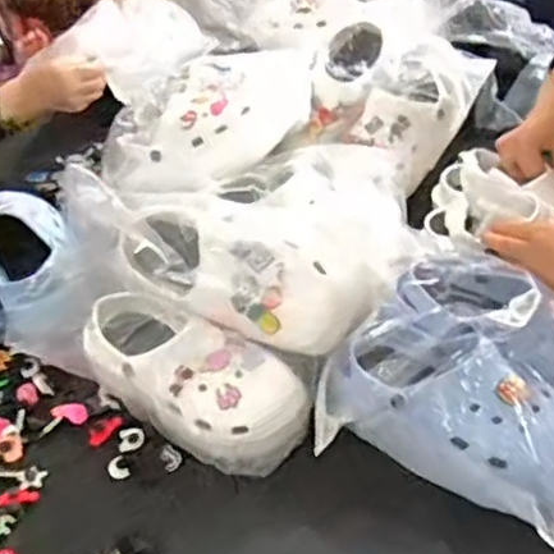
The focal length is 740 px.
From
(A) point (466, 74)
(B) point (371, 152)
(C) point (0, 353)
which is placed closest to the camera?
(C) point (0, 353)

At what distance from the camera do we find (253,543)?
2.236 ft

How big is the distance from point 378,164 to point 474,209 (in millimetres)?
139

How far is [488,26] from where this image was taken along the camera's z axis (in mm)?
1131

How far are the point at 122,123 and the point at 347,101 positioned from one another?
1.006 ft

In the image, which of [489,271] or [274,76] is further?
[274,76]

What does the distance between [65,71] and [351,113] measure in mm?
398

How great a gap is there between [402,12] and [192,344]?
66.8cm

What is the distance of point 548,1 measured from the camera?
1993 millimetres

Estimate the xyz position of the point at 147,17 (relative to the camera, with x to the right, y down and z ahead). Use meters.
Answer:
(-0.217, -0.438, 1.255)

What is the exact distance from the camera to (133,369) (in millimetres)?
738

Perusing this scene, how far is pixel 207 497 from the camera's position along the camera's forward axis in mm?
713

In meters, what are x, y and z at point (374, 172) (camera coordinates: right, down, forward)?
(0.124, -0.133, 0.935)

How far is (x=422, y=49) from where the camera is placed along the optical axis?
40.81 inches

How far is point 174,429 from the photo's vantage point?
2.393 ft

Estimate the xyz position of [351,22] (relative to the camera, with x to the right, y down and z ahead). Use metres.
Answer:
(0.110, -0.376, 1.086)

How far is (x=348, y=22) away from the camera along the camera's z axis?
3.569 ft

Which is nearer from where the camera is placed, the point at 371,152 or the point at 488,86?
the point at 371,152

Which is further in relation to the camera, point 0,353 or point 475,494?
point 0,353

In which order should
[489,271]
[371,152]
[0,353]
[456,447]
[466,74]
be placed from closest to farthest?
[456,447] < [489,271] < [0,353] < [371,152] < [466,74]

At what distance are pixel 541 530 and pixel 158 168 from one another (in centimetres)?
61.5

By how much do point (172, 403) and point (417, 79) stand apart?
23.32 inches

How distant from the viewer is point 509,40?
111.8cm
